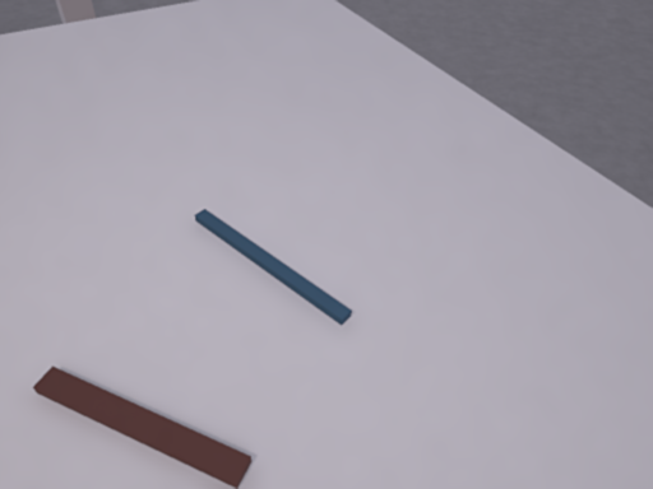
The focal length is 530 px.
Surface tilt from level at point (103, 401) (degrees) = 0
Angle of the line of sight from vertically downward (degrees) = 45
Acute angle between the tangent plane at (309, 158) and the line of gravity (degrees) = 90
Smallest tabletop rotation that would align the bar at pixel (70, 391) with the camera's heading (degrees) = 68
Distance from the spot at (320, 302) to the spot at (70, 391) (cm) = 13.3
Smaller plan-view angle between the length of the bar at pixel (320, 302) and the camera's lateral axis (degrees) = 41
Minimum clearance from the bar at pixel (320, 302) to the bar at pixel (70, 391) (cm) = 8.7
